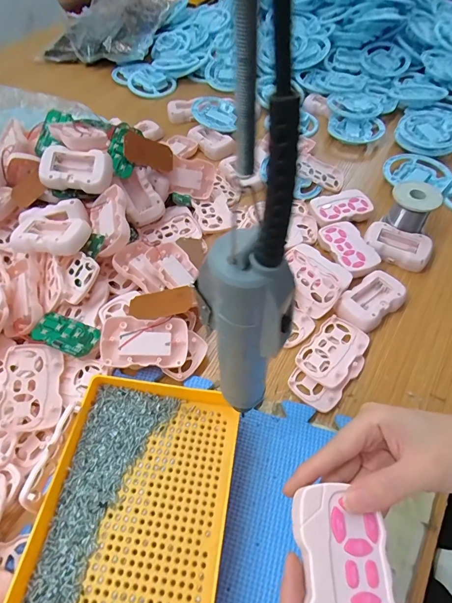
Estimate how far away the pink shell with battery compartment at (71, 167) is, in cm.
44.9
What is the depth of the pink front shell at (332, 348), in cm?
40.1
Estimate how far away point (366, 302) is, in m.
0.424
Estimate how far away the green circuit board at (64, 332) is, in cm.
39.0
